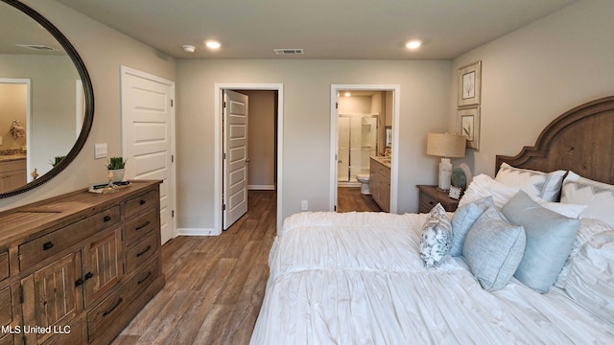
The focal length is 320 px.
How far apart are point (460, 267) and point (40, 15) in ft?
10.2

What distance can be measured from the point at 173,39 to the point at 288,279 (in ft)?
9.47

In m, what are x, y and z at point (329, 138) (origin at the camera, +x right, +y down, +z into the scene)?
(0.30, -0.46, 4.29)

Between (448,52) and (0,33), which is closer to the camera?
(0,33)

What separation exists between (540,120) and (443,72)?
1.80 meters

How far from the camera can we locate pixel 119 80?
3.04 metres

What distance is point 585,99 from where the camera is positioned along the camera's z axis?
2191 millimetres

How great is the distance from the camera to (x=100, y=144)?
281cm

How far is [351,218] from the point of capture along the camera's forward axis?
8.38 ft

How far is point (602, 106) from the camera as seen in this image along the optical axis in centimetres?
202

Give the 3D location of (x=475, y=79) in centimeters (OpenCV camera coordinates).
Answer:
(187, -104, 354)

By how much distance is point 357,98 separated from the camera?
27.6 feet

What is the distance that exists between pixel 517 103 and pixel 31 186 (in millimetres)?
3854

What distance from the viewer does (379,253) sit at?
1854 millimetres

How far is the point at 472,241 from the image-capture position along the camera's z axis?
1.71 metres

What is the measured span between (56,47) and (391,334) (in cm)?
282

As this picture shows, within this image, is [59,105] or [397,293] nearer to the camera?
[397,293]

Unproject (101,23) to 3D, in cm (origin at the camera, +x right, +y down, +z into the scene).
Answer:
(-179, -130, 277)

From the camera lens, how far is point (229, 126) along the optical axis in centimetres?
452

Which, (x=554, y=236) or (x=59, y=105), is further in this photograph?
(x=59, y=105)

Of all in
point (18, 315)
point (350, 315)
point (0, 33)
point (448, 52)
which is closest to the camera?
point (350, 315)

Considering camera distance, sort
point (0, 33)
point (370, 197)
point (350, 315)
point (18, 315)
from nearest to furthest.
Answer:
point (350, 315) < point (18, 315) < point (0, 33) < point (370, 197)

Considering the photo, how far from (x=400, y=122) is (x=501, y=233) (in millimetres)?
2848
